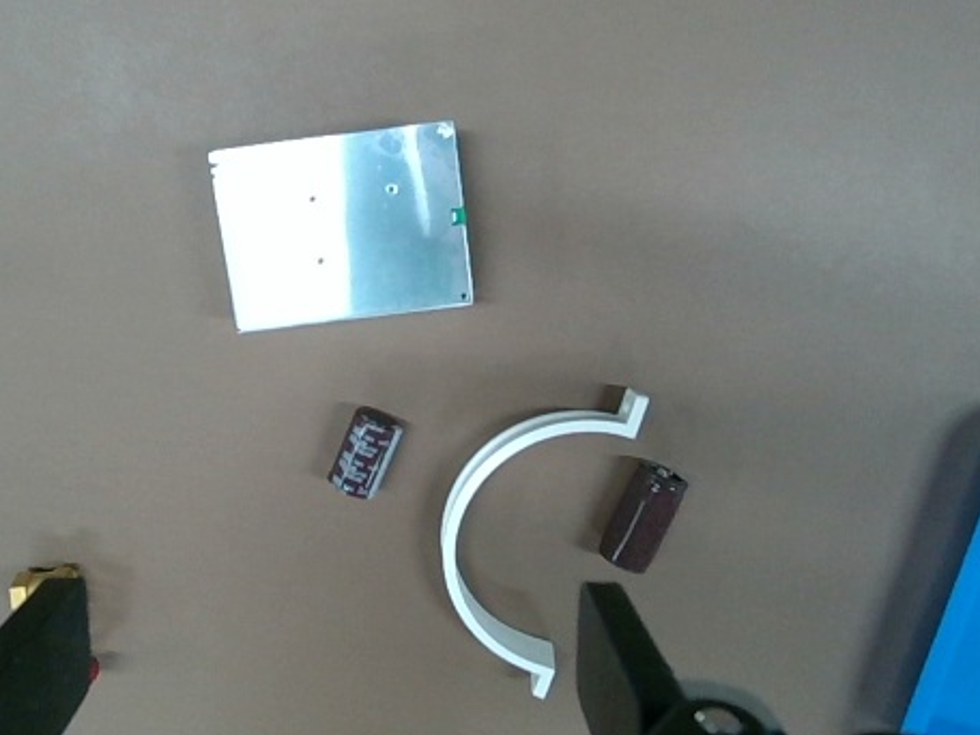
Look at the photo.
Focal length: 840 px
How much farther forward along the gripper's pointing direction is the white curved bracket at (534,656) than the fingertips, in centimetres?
33.0 cm from the fingertips.

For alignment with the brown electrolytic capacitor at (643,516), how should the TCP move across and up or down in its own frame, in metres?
It's 0.160 m to the right and 0.084 m down.

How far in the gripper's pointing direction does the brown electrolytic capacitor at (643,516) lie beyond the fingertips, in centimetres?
Close to 31.2 cm.

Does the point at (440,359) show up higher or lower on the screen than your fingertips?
In the picture, the point at (440,359) appears higher than the fingertips.

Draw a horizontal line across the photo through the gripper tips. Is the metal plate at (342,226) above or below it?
In the photo, the metal plate at (342,226) is above the gripper tips.

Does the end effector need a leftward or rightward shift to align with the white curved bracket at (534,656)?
Right, I think.

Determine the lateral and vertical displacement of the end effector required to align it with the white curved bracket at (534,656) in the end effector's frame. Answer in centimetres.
To line the gripper up with the white curved bracket at (534,656) in its own frame, it should move 10.1 cm to the right and 17.8 cm down.

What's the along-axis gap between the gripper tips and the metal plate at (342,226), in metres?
It's 0.287 m.

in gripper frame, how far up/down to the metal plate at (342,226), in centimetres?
The up/down move of the end effector in its own frame that lines it up with the metal plate at (342,226) is 8.3 cm up.

